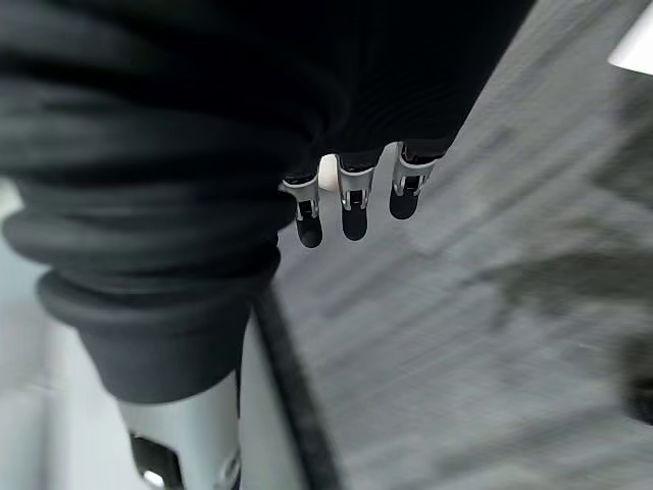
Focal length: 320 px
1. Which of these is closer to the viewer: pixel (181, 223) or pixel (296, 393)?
pixel (181, 223)
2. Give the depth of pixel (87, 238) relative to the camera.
4.7 centimetres
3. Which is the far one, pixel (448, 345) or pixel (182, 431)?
pixel (448, 345)
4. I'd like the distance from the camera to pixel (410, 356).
70.0 centimetres
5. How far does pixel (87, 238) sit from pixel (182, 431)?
4.0 centimetres
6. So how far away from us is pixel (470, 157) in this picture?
65.3 centimetres
